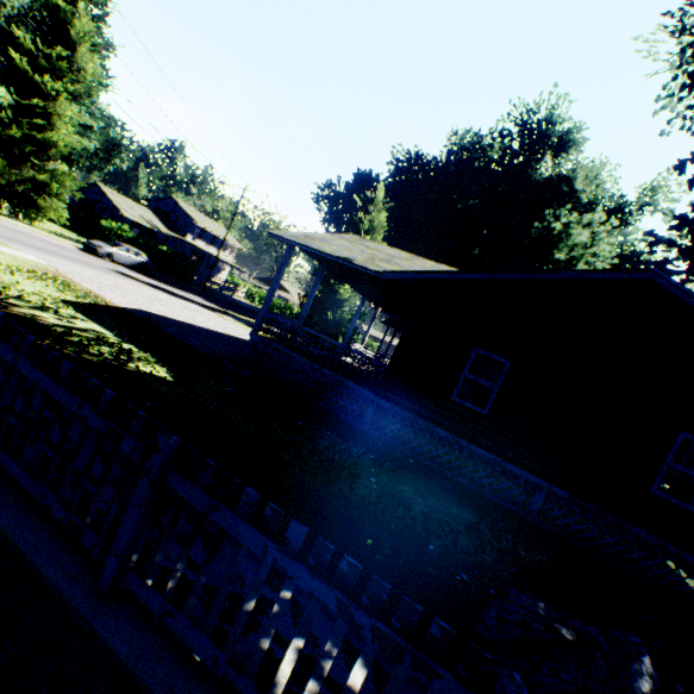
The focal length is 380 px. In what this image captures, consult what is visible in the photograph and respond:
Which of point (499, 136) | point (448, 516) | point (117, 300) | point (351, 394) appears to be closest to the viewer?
point (448, 516)

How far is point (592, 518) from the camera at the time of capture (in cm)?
906

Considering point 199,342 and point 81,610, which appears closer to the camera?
point 81,610

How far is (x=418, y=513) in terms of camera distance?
6.87 m

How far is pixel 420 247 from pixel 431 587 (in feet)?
169

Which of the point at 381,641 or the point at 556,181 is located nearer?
the point at 381,641

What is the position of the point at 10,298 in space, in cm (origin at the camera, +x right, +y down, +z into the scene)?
(-816, -117, 953)

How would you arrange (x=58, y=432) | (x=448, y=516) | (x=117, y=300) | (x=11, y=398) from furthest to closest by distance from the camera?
(x=117, y=300) > (x=448, y=516) > (x=11, y=398) > (x=58, y=432)

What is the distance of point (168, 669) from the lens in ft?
8.03

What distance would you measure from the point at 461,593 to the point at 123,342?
9.18m

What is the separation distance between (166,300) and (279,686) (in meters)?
20.4

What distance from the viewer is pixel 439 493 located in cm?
855

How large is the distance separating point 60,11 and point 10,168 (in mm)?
10803

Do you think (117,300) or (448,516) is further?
(117,300)

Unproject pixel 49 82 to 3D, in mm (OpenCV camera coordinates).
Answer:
(-20568, -18281, 27626)

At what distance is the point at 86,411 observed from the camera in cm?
310

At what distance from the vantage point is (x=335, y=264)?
1372 centimetres

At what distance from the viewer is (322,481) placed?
6.49 meters

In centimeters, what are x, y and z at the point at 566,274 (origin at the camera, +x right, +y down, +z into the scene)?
(549, -181, 943)

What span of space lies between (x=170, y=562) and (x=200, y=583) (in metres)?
2.40

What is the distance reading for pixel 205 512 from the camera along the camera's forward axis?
101 inches

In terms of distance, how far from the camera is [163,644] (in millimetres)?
2577

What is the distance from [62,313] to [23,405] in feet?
25.7
